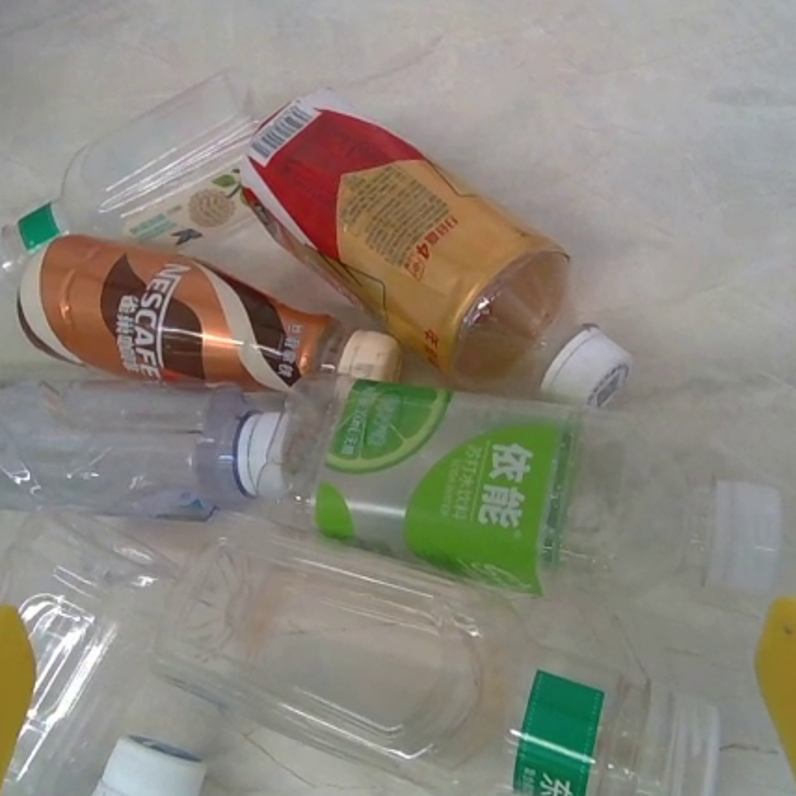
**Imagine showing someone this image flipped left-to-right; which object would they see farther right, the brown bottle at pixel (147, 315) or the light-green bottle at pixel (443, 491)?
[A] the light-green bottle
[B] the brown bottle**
B

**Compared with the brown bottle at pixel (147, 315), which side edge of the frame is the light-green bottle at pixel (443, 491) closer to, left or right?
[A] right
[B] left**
A

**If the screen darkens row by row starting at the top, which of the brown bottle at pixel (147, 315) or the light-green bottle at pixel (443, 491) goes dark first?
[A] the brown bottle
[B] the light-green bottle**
A

